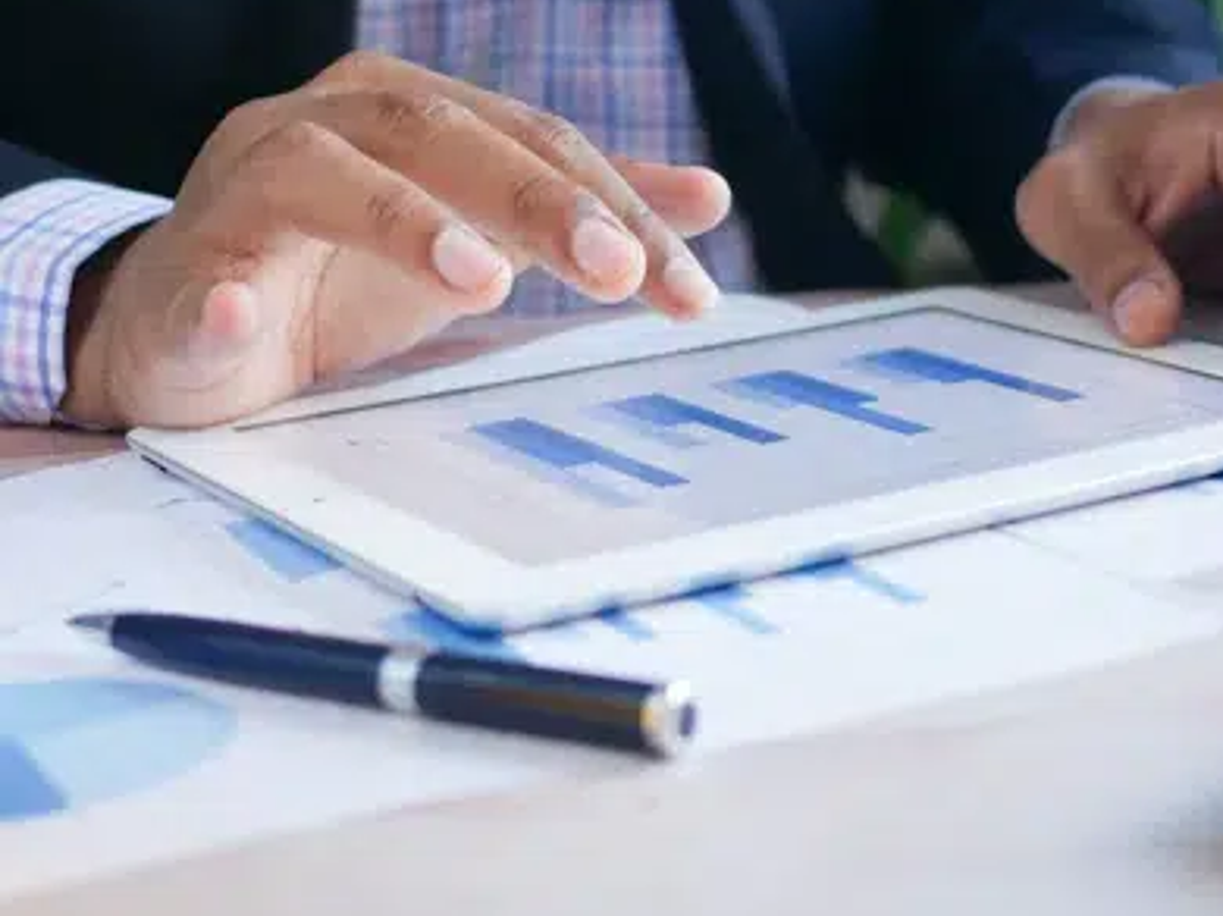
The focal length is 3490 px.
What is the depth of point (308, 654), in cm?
66.5
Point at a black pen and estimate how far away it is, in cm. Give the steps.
Pixel: (412, 679)
Endpoints: (73, 622), (694, 729)
Span in pixels = sqrt((694 - 73)^2 + (729 - 622)^2) = 630 px
Actual span: about 11.8 cm
Depth = focal length * actual span / span in pixels = 3490 * 11.8 / 630 = 65.4 cm
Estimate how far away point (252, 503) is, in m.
0.771
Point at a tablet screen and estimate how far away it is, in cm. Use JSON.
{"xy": [747, 431], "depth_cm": 81.6}
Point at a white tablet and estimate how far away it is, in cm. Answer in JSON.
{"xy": [754, 450], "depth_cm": 79.9}
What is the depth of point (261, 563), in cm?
73.8
